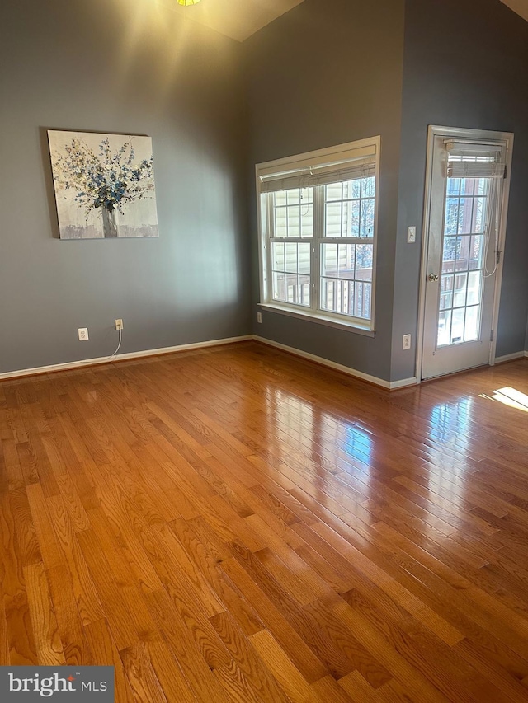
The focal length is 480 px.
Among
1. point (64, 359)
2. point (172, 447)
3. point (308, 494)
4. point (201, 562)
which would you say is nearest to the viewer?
point (201, 562)

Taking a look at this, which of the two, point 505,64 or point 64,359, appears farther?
point 64,359

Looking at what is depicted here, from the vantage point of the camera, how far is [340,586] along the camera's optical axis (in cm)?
186

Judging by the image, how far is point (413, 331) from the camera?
391cm

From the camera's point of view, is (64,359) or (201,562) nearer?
(201,562)

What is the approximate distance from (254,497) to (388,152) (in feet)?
8.67

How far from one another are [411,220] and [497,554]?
2474mm

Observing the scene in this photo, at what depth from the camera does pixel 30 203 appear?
4.32 metres

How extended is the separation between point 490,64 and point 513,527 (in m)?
3.46

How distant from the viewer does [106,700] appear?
4.72 ft

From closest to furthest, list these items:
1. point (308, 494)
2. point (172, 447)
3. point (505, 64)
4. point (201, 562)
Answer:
1. point (201, 562)
2. point (308, 494)
3. point (172, 447)
4. point (505, 64)

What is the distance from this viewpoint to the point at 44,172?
171 inches

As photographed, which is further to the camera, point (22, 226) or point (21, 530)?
point (22, 226)

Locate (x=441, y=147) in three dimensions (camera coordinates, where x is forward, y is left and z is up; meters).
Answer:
(3.65, -1.34, 1.54)

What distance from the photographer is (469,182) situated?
391 cm

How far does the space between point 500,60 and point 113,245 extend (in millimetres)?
3688

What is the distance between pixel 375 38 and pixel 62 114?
8.97 feet

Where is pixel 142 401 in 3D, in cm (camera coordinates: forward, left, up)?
(384, 97, -40)

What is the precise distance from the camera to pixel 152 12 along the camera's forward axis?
4508 millimetres

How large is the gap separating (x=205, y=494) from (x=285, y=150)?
347 centimetres

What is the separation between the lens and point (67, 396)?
13.2ft

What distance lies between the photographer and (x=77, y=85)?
4324 mm

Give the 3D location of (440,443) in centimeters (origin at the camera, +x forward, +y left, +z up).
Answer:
(299, -109, -57)
